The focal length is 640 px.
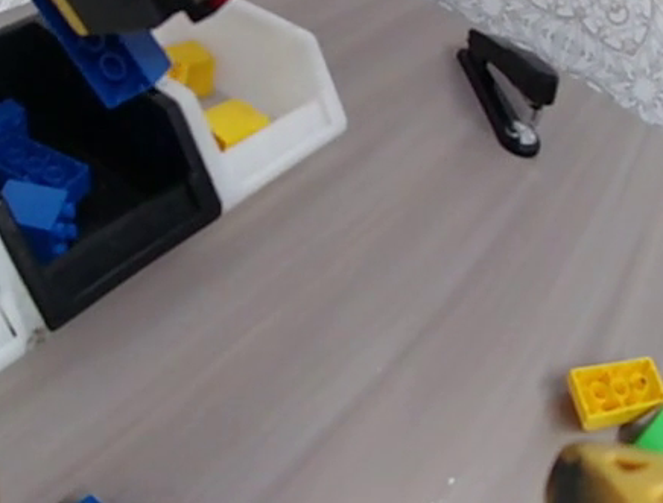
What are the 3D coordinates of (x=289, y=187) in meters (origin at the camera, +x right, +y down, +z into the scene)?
(-0.027, -0.041, 0.412)

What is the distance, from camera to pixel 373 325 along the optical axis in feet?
1.15

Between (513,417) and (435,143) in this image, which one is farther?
(435,143)

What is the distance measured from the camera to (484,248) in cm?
41.0

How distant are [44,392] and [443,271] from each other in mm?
239

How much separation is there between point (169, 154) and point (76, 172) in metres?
0.07

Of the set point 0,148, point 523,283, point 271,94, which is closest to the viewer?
point 0,148

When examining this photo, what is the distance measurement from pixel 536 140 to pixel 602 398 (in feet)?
0.79

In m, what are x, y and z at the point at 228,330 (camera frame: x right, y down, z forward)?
(-0.053, 0.042, 0.330)

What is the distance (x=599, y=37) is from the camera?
0.64 metres

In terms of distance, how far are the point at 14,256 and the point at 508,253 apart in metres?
0.30

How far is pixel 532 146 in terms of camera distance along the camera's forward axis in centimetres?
48.7

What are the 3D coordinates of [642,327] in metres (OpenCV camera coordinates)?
(0.211, 0.055, 0.388)

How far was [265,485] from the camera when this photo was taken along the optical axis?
27.6 centimetres

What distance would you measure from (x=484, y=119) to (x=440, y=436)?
0.30 metres

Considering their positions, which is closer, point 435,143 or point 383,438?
point 383,438

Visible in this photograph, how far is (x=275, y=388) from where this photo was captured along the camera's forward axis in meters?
0.31

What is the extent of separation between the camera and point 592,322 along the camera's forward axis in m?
0.38

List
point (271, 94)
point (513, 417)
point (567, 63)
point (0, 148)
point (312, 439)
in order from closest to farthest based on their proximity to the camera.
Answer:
point (312, 439) → point (513, 417) → point (0, 148) → point (271, 94) → point (567, 63)

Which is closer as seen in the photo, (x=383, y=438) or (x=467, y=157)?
(x=383, y=438)

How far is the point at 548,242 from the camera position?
1.395ft

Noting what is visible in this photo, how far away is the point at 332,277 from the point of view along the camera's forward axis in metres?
0.37

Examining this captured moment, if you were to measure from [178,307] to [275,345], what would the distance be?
5.5 centimetres
